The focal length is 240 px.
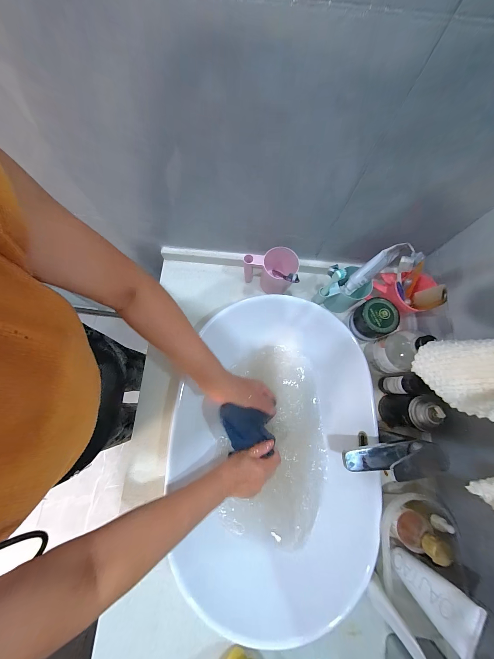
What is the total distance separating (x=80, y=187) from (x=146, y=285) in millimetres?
242

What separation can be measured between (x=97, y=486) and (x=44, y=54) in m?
1.397

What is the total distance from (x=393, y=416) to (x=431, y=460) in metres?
0.147

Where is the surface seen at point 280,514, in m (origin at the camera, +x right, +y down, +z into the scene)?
(0.070, 0.376, 0.497)

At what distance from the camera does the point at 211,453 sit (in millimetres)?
524

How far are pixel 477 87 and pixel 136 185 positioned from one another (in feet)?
1.504

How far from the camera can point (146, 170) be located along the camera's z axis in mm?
379

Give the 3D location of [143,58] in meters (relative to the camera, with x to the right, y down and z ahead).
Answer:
(-0.108, -0.284, 0.248)

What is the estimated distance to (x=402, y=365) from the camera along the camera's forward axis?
460 mm

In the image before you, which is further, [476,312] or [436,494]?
[436,494]

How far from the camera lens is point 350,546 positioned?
45.0 cm

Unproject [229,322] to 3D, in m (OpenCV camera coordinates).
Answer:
(-0.037, -0.018, 0.524)

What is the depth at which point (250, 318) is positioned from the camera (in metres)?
0.527

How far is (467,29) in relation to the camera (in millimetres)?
205

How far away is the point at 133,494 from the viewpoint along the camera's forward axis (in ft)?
1.498

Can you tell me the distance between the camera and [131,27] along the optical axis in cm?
22.6

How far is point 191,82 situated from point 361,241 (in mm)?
394

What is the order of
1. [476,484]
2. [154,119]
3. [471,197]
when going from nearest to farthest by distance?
[476,484] → [154,119] → [471,197]

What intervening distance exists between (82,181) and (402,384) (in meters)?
0.680

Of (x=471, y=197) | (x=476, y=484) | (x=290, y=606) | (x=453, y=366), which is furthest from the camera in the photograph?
(x=290, y=606)

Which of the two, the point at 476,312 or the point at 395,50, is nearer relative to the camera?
the point at 395,50

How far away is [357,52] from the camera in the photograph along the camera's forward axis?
23.0cm
